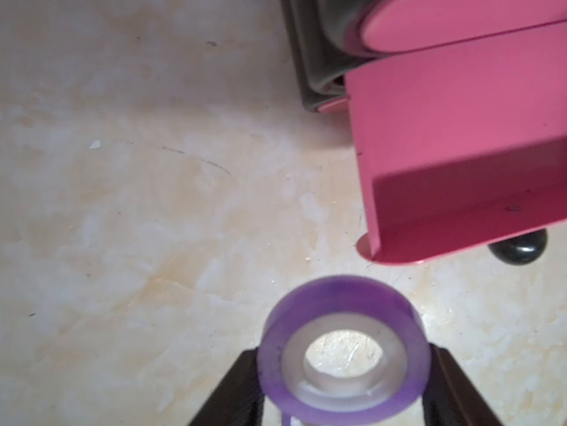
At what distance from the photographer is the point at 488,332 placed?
0.778 feet

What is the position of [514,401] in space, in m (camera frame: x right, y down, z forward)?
(0.217, 0.167, 0.250)

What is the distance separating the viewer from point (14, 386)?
0.799ft

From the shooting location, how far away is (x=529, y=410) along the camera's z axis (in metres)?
0.25

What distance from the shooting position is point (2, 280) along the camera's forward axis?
0.23 meters

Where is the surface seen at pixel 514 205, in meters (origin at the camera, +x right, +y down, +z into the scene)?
(0.118, -0.003, 0.132)

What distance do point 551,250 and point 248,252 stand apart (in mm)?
259

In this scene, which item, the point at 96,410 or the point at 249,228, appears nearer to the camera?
the point at 249,228

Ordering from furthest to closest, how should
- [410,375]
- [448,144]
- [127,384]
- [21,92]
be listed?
[127,384] > [21,92] > [448,144] > [410,375]

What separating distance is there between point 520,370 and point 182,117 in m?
0.35

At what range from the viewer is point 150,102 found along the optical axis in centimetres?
21.2

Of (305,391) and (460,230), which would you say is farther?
(460,230)

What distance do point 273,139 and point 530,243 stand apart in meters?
0.17

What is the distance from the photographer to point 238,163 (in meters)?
0.22

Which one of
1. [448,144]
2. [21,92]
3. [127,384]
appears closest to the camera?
[448,144]

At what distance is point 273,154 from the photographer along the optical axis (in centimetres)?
21.6

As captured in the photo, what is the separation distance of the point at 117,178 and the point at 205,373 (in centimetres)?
14.6

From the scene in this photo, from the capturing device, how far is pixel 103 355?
0.24m

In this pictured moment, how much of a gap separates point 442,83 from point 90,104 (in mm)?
213

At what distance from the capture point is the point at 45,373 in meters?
0.24

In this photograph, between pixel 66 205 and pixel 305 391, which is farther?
pixel 66 205

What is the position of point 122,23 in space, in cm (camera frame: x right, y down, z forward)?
(-10.0, -11.3, 20.5)

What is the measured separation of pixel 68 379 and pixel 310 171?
216 millimetres
